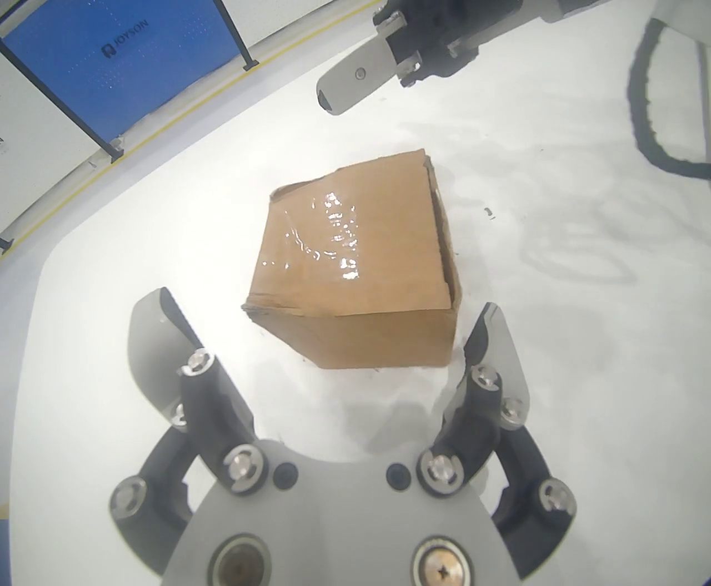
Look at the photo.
Question: closer to camera: point column 501, row 111 or point column 387, row 278?
Answer: point column 387, row 278

Question: closer to camera: the carton at column 356, row 260 or point column 230, row 578?
Answer: point column 230, row 578

Question: closer to camera: point column 174, row 382 or point column 472, row 208?
Answer: point column 174, row 382

Question: closer to camera: point column 350, row 7 or point column 496, row 140?
Answer: point column 496, row 140

